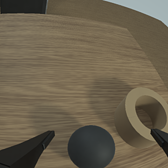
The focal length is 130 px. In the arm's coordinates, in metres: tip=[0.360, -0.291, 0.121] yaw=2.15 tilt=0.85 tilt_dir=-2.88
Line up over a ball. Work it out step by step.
Ball: at (91, 147)
Spot straight below the gripper: (92, 142)
Error right in the image ≈ -0.002 m
Error up in the image ≈ -0.006 m
Image right, in the arm's axes = (cos(yaw), sin(yaw)) = (cos(2.15), sin(2.15)) = (-0.547, 0.837)
Image up, in the arm's axes = (-sin(yaw), cos(yaw)) = (-0.837, -0.547)
Move = error right × image right + error up × image up = -0.002 × (-0.547, 0.837) + (-0.006) × (-0.837, -0.547) = (0.006, 0.002) m
Target = tip + move = (0.360, -0.291) + (0.006, 0.002) = (0.366, -0.289) m
Distance to move = √(0.006² + 0.002²) = 0.006 m
Lined up before moving (within 0.02 m)? 0.006 < 0.02, so yes
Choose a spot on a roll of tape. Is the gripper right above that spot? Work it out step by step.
Roll of tape: at (131, 122)
Spot straight below the gripper: (92, 142)
Error right in the image ≈ 0.069 m
Error up in the image ≈ 0.041 m
Image right, in the arm's axes = (cos(yaw), sin(yaw)) = (cos(2.15), sin(2.15)) = (-0.547, 0.837)
Image up, in the arm's axes = (-sin(yaw), cos(yaw)) = (-0.837, -0.547)
Move = error right × image right + error up × image up = 0.069 × (-0.547, 0.837) + 0.041 × (-0.837, -0.547) = (-0.072, 0.035) m
Target = tip + move = (0.360, -0.291) + (-0.072, 0.035) = (0.288, -0.256) m
Distance to move = √((-0.072)² + 0.035²) = 0.080 m
Lined up (within 0.02 m)? 0.080 ≥ 0.02, so no
